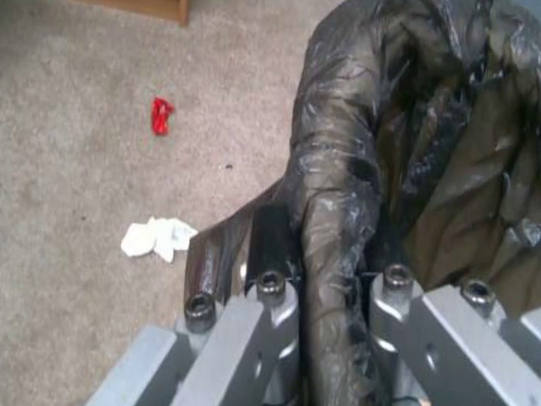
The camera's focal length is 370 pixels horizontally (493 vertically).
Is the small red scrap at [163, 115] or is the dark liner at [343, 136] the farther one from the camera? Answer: The small red scrap.
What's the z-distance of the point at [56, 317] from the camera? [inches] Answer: 21.2in.
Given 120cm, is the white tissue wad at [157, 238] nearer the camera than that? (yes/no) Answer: Yes.
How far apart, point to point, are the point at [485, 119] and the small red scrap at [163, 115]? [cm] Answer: 67.6cm.
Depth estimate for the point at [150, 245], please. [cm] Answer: 60.1cm.
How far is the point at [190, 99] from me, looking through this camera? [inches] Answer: 31.3in.
